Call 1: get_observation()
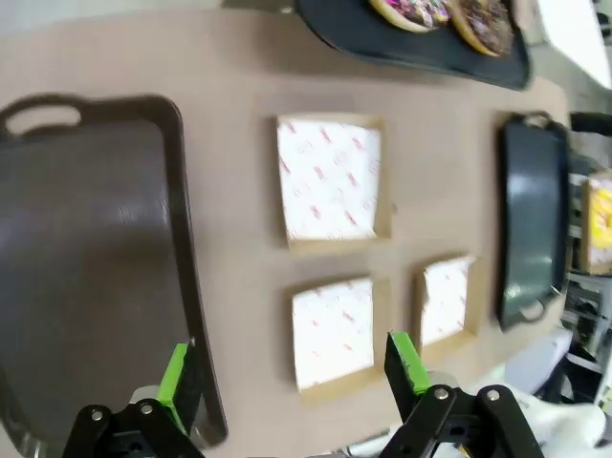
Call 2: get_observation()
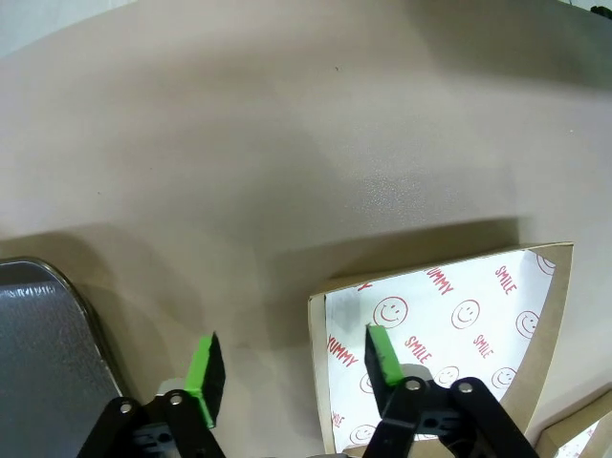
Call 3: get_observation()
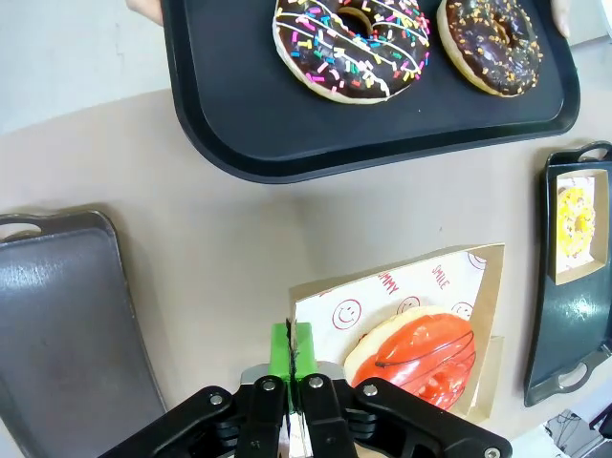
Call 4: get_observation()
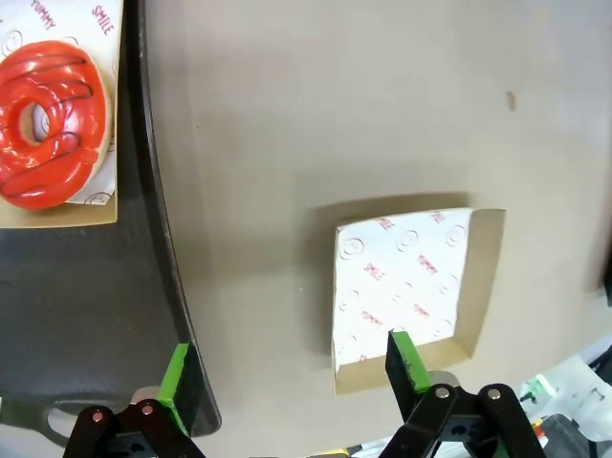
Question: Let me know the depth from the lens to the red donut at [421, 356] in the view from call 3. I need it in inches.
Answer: Approximately 6.4 inches

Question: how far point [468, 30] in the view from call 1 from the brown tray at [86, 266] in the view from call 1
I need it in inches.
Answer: Approximately 18.7 inches

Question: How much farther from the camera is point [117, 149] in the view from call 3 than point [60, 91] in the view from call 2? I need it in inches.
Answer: 7.0 inches

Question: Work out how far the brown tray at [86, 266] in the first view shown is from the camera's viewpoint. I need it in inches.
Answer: Approximately 11.8 inches

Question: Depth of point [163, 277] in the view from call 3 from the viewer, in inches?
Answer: Approximately 13.0 inches

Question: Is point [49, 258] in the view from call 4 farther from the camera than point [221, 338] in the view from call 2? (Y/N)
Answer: Y

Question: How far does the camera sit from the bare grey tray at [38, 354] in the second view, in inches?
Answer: Approximately 6.1 inches

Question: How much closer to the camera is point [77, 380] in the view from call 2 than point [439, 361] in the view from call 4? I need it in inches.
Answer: 4.5 inches

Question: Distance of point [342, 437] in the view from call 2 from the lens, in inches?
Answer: Approximately 7.4 inches

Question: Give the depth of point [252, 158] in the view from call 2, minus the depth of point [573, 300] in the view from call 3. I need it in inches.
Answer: -11.2 inches

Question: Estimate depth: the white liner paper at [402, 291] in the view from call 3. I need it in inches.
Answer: Approximately 6.5 inches

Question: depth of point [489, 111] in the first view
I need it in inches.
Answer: Approximately 19.6 inches

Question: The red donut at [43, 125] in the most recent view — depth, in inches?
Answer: Approximately 5.7 inches

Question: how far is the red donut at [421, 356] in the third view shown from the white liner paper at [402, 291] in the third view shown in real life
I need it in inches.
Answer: Approximately 1.4 inches

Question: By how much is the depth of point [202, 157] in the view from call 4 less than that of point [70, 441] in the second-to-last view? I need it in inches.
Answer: 5.6 inches

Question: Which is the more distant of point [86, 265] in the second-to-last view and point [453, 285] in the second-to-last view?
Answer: Point [86, 265] in the second-to-last view

